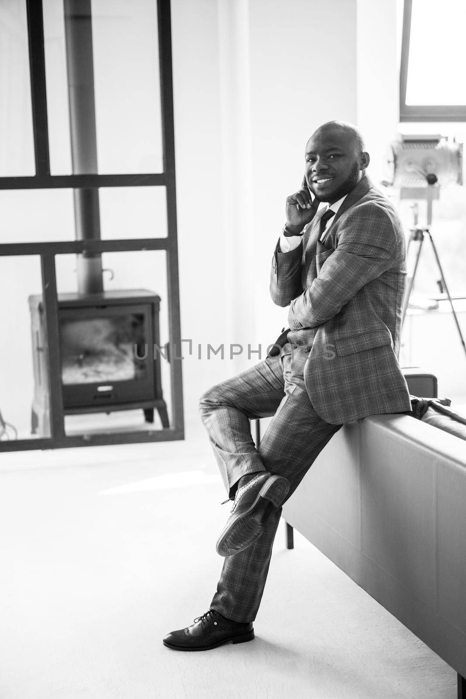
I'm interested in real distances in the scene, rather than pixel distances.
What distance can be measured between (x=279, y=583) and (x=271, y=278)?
0.95 meters

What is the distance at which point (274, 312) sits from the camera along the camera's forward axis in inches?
154

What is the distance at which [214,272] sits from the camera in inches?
177

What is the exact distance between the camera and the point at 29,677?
6.14 feet

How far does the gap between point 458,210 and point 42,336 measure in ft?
9.52

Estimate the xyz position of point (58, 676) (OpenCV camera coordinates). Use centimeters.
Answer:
(-43, 81, 187)

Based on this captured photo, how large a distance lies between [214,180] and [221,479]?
1885mm

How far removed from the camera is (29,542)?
2.72 metres

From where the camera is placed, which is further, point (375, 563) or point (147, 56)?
point (147, 56)

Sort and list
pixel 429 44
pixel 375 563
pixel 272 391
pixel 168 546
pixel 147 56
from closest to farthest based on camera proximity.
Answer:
pixel 375 563 → pixel 272 391 → pixel 168 546 → pixel 147 56 → pixel 429 44

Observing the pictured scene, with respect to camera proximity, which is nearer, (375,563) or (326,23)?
(375,563)

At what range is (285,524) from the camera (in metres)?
2.63

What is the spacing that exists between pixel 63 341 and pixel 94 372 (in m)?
0.22

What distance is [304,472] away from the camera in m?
2.04

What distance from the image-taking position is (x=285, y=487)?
1885mm

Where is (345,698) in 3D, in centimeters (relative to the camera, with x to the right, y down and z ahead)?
(26, 81, 174)

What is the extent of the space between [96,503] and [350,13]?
2.67m

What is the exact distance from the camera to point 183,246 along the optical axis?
444cm

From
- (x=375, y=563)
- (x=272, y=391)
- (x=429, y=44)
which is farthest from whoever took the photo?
(x=429, y=44)

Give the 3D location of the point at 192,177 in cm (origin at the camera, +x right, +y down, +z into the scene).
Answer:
(-23, -101, 441)

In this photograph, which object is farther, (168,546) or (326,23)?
(326,23)

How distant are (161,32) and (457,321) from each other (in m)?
2.15

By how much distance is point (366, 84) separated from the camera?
4.10 metres
